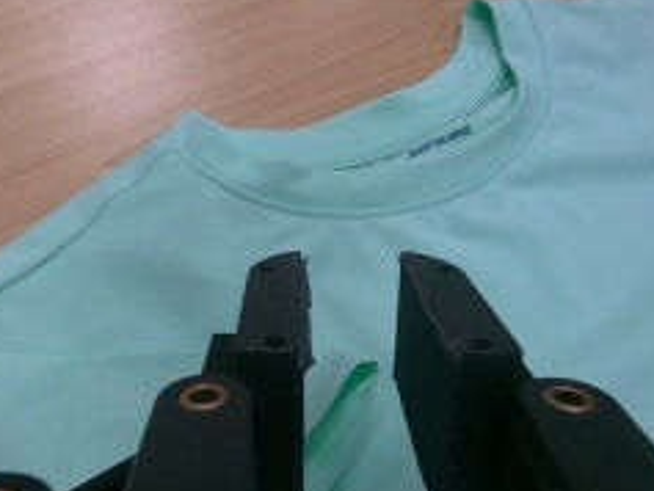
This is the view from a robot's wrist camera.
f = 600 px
- So is the spot at pixel (139, 150) further from the camera than 30 cm, would you say?
- no
- How much distance separates the camera from the spot at pixel (473, 230) in centimeters?
- 17.0 cm
- distance camera the collar @ (365, 164)
Give it in centimeters.
- 17.7 cm
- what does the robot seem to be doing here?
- probably handling or folding clothing
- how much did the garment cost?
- can't tell from the photo
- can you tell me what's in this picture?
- a black two-fingered gripper is held over a light mint green shirt lying on a wood-look surface.
